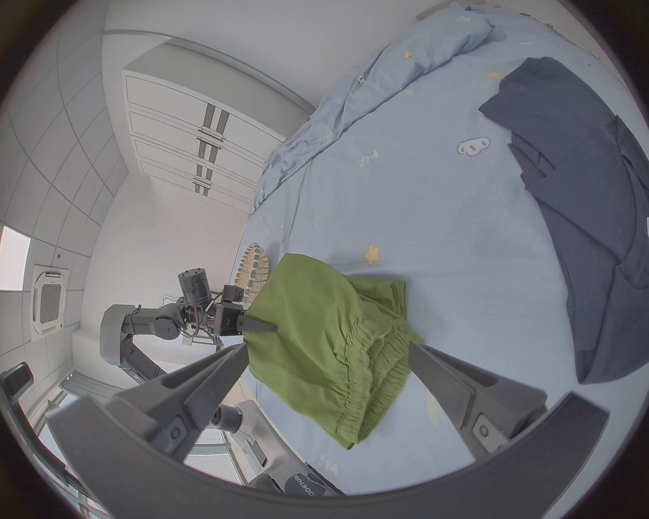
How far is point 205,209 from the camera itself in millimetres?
2293

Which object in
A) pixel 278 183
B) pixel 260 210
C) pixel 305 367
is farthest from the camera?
pixel 260 210

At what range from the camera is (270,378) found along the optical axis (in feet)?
0.787

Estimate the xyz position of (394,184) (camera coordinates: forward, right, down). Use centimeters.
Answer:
(28.6, 12.7, -13.5)

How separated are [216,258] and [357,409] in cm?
320.3

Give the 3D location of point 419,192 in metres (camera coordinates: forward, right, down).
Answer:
(0.242, 0.149, -0.105)

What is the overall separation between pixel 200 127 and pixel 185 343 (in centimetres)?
340.0

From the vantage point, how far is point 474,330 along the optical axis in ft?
0.461

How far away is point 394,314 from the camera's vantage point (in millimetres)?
202

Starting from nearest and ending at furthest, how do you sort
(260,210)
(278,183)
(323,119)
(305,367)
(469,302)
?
(469,302) < (305,367) < (323,119) < (278,183) < (260,210)

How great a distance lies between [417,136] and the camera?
0.878 ft

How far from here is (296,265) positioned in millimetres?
266

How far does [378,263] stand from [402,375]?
163 millimetres

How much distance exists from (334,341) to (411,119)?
44.4 cm

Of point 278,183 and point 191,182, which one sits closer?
point 278,183

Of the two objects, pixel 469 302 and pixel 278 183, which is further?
pixel 278 183

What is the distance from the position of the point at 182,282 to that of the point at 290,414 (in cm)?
35.6

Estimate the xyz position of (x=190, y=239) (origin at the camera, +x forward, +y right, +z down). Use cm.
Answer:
(238.9, -213.3, -32.9)

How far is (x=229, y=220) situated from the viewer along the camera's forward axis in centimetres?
252.9

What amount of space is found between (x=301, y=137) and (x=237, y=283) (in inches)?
27.39

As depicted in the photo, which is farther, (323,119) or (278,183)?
(278,183)

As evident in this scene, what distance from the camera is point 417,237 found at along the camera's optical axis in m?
0.228

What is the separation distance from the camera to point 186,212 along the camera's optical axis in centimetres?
218.1
